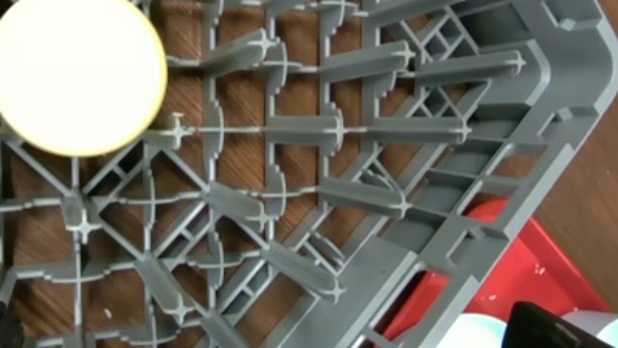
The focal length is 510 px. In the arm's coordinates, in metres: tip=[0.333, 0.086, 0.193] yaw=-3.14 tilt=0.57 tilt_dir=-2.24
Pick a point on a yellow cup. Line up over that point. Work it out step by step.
Yellow cup: pixel (78, 67)
Where the gripper would land: (130, 205)
Error right in the image ≈ -0.030 m
Error up in the image ≈ 0.059 m
Image right, in the arm's axes = (cos(yaw), sin(yaw)) = (cos(-3.14), sin(-3.14)) = (-1.000, -0.002)
Image up, in the arm's axes = (-sin(yaw), cos(yaw)) = (0.002, -1.000)
Move = error right × image right + error up × image up = -0.030 × (-1.000, -0.002) + 0.059 × (0.002, -1.000) = (0.030, -0.059) m
Target = tip + move = (0.333, 0.086) + (0.030, -0.059) = (0.363, 0.027) m
Distance to move = √(0.030² + (-0.059)²) = 0.066 m
Lined up to begin with (within 0.02 m)? 0.066 ≥ 0.02, so no
